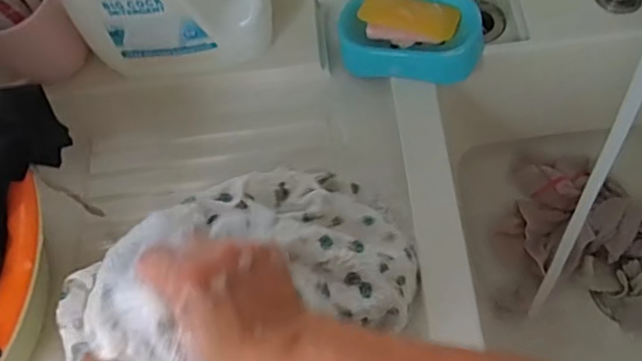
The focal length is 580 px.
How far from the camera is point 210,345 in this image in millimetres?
347

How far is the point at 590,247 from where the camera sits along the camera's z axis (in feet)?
2.111

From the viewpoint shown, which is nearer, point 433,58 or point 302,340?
point 302,340

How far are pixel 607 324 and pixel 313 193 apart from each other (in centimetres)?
39.0

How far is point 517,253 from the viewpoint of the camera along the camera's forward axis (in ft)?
2.166

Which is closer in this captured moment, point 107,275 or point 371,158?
point 107,275

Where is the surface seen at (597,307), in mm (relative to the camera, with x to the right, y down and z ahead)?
(316, 146, 638)

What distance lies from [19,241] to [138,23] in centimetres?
20.9

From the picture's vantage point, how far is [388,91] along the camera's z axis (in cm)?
58.1

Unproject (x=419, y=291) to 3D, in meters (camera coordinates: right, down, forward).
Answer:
(0.086, 0.096, 0.499)

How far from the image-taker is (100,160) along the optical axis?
0.596m

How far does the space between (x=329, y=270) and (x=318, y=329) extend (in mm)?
107

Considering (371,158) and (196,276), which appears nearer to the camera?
(196,276)

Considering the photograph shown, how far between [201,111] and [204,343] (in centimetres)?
31.5

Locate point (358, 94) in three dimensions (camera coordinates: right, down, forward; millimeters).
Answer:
(40, -88, 590)

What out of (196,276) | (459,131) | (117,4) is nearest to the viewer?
(196,276)

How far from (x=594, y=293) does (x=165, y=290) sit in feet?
1.651

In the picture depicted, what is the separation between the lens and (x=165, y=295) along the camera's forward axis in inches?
13.75

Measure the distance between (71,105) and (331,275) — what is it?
329 millimetres

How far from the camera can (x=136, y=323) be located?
0.355m

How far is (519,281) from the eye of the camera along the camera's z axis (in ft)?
2.150

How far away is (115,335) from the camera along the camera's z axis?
0.356m

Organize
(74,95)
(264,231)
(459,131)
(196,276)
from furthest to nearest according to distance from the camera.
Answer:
(459,131)
(74,95)
(264,231)
(196,276)
